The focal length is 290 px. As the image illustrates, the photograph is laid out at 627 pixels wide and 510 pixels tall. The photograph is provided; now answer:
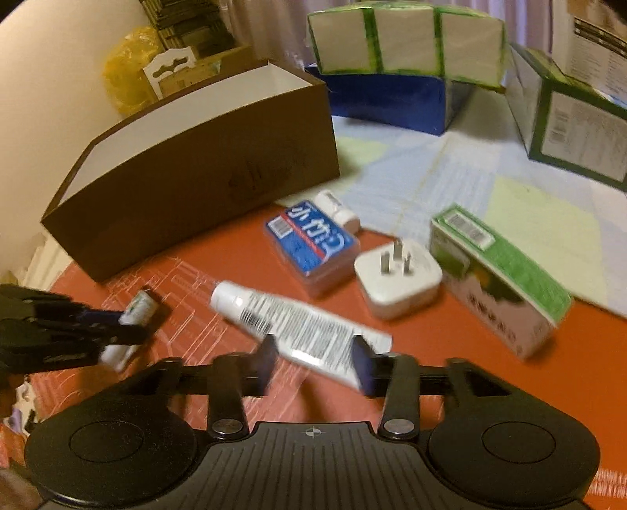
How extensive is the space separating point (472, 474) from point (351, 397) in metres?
0.152

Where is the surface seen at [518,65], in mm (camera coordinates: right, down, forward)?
(330, -329, 291)

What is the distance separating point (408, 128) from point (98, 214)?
415 millimetres

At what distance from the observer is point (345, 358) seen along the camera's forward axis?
19.6 cm

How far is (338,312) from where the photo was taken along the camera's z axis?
0.747ft

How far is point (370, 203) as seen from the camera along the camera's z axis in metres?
0.291

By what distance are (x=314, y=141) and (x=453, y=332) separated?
0.226 m

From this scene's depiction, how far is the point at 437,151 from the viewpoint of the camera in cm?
32.8

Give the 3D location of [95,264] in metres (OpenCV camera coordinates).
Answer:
(-0.264, -0.008, 0.284)

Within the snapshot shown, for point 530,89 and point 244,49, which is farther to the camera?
point 244,49

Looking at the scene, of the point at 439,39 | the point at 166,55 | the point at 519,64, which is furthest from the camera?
the point at 166,55

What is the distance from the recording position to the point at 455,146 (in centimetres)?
33.0

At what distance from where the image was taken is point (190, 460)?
0.145 feet

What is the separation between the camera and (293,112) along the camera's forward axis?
0.253 meters

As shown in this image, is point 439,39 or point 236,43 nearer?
point 439,39

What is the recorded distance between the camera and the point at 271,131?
0.260 meters

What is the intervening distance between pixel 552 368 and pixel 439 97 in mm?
337

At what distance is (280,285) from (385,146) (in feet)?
0.781

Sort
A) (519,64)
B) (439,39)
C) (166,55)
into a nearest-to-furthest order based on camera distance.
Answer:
(439,39)
(519,64)
(166,55)

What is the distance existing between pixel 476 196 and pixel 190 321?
31.2cm

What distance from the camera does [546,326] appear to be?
0.437 feet

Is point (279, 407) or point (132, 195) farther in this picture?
point (132, 195)

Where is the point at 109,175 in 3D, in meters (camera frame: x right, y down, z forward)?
(-0.196, -0.092, 0.223)
